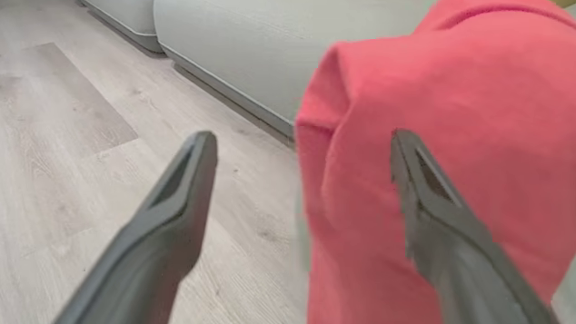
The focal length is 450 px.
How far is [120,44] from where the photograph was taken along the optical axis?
200.4cm

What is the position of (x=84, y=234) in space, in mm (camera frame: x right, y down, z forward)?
(-434, 151, 1003)

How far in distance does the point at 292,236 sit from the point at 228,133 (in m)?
0.463

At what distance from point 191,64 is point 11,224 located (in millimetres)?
721

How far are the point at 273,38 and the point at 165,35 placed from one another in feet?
2.278

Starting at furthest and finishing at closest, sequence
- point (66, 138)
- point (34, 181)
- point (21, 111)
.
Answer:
point (21, 111), point (66, 138), point (34, 181)

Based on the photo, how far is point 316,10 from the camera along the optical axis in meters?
1.043

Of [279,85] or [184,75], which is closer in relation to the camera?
[279,85]

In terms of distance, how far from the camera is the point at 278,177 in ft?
3.641

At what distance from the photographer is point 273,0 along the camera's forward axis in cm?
114.5

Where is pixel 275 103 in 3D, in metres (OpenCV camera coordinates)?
(-0.033, -0.152, 1.130)

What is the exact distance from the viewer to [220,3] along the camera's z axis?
1260 mm

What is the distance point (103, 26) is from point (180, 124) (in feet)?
4.084

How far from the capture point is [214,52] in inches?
51.84

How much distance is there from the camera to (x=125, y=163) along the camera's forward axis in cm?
121.7

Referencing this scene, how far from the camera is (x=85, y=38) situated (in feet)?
6.914

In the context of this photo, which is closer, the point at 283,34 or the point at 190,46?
the point at 283,34

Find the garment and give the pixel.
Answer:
(510,123)
